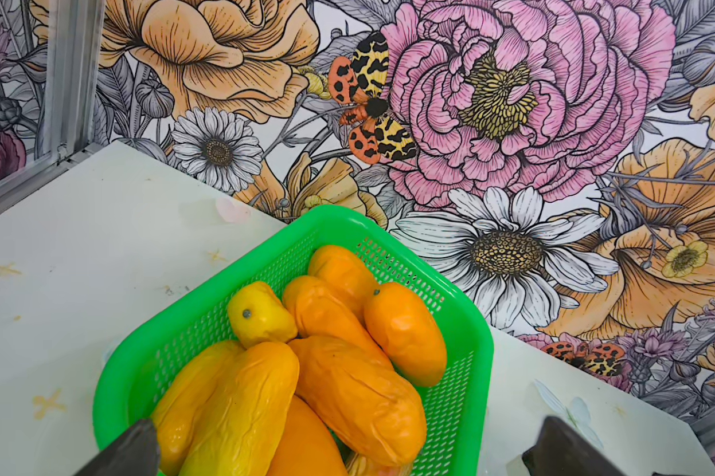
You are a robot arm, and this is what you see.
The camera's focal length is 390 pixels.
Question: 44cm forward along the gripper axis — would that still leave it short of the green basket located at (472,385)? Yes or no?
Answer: No

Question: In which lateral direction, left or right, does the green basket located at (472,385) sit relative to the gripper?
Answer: right

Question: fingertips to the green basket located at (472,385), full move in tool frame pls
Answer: Right: 12.2cm; down: 22.7cm; forward: 21.9cm

